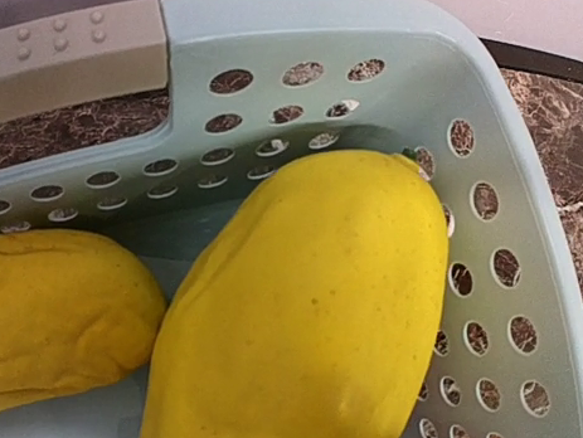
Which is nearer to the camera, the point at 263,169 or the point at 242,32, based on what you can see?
the point at 242,32

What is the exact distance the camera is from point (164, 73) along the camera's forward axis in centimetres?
7.1

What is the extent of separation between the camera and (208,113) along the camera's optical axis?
0.286 ft

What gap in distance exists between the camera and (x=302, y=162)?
0.293 feet

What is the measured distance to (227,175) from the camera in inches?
4.74

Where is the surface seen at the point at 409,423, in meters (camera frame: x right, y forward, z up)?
(0.040, 0.128, -0.066)

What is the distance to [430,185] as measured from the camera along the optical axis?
102 millimetres

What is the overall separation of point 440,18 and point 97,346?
106mm

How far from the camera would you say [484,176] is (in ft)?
0.282

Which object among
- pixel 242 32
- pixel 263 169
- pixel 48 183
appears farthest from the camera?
pixel 263 169

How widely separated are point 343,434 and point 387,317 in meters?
0.023

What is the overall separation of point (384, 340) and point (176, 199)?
7.7 centimetres

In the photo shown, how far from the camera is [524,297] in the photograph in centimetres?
8.0

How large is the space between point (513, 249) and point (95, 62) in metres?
0.086

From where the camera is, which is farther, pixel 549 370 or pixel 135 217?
pixel 135 217

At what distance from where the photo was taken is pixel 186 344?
0.254 ft

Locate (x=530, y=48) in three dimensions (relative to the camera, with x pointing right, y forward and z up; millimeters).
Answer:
(163, 247, 115)

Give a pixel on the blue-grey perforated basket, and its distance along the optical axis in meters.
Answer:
[384,79], 0.092 meters
